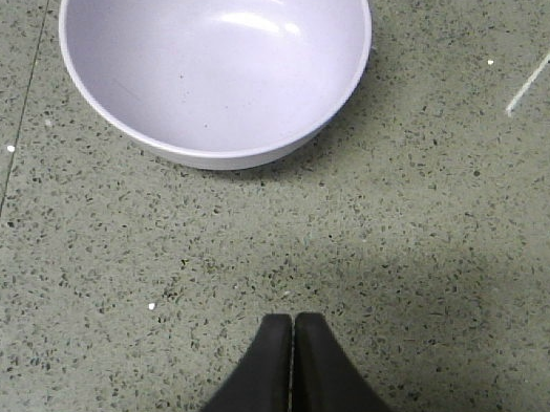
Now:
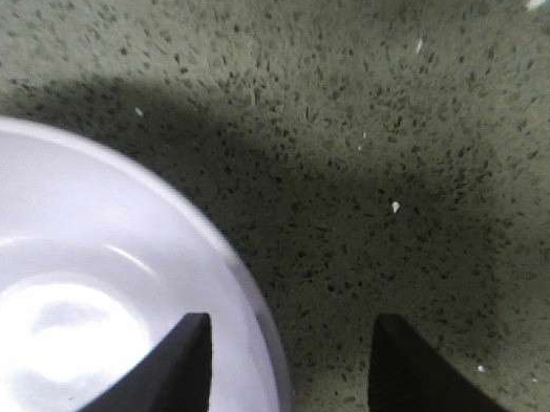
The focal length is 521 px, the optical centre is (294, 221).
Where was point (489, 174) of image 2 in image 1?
[468, 34]
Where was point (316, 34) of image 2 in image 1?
out of view
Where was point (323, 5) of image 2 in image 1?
out of view
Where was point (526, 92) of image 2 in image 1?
[486, 1]
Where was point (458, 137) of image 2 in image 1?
[450, 16]
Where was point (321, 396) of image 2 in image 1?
[370, 132]
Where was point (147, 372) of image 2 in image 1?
on the gripper
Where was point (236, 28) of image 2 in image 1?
out of view
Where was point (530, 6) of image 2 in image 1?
out of view
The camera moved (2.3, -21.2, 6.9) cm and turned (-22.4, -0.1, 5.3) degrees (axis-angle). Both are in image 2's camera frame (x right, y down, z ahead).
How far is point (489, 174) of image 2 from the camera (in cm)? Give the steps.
Same point in image 1: (468, 34)
Lens distortion: small
Corrected for the turn = (468, 34) rotated by (22.4, 0.1, -5.3) degrees = (483, -273)
Shift in y = -273 − 174 = -447 px
Pixels from centre = -273 − 221 = -494 px
Depth = (focal length × move down − pixels from centre × move ahead) / shift = (521 × (-21.2) − (-494) × 6.9) / (-447) = (-11045.2 − (-3408.6)) / (-447) = -7636.6 / (-447) = 17.1 cm
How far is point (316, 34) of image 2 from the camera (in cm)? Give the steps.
Same point in image 1: out of view, so can't triangulate
Estimated depth ≈ 16.7 cm
